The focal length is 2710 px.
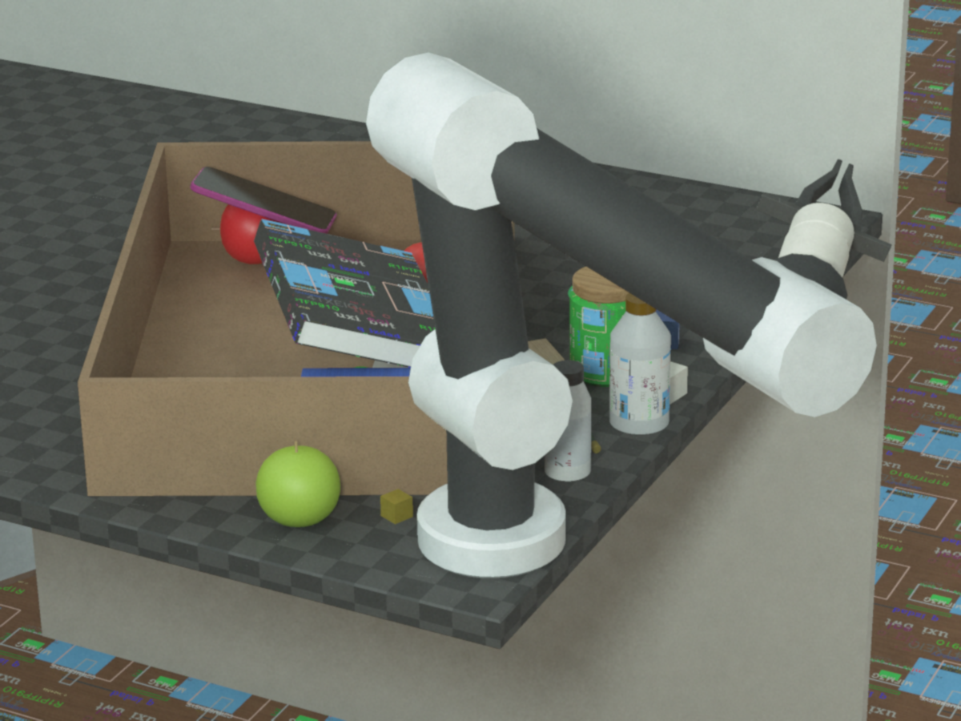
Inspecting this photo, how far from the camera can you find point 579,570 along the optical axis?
11.661 feet

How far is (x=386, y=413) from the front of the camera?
2.51 m

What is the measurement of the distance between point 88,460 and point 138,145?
0.90 meters

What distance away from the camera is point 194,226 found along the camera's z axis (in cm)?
307.7

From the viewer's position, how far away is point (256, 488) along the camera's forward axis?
8.148 feet

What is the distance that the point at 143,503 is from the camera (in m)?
2.54

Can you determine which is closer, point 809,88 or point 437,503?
point 437,503

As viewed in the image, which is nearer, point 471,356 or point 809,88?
point 471,356

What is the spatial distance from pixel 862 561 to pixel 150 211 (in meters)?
1.02

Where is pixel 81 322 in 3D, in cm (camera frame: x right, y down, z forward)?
(-42.8, -4.1, 290.2)

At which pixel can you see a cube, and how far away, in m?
(396, 506), 2.495 m

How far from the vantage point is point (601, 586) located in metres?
3.55

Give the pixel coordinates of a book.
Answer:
(347, 293)

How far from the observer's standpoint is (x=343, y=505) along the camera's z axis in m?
2.53

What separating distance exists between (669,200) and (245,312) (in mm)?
562

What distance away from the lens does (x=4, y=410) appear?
2.72 metres

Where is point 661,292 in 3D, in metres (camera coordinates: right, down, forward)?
(0.152, -0.057, 2.267)

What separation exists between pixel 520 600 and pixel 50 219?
1013 millimetres

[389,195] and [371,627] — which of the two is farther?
[371,627]
